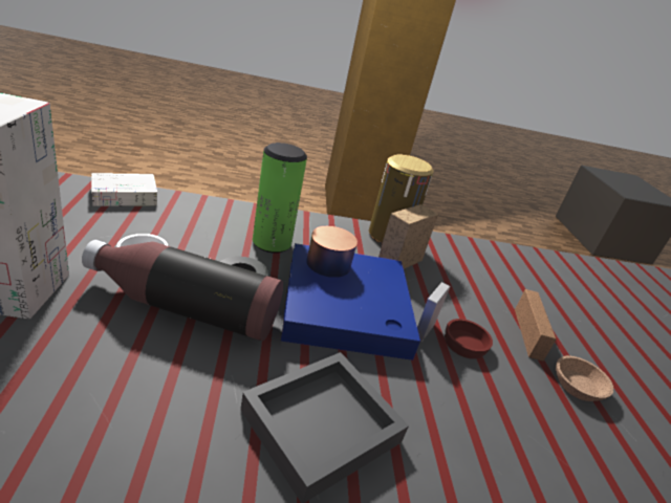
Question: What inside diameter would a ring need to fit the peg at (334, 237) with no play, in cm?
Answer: 5 centimeters

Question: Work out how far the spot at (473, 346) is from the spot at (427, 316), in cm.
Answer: 7 centimeters

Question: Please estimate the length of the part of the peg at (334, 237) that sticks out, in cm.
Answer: 4 centimeters

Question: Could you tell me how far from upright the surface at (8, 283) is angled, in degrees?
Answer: 0 deg

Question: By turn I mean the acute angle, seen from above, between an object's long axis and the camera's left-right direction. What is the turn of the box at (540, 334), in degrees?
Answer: 81 deg

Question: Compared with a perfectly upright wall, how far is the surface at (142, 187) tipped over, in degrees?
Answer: 89 deg

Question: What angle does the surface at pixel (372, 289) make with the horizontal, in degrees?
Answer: 0 deg

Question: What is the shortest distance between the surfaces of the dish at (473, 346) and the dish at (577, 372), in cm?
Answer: 7 centimeters

